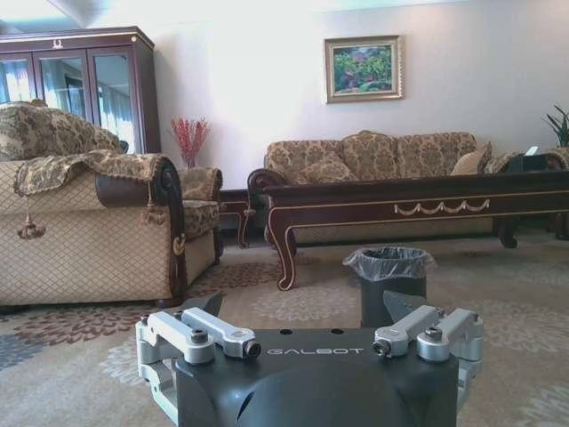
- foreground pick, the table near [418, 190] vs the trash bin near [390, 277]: trash bin
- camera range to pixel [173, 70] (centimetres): 366
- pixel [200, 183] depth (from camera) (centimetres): 226
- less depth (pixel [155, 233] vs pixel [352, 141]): pixel [155, 233]
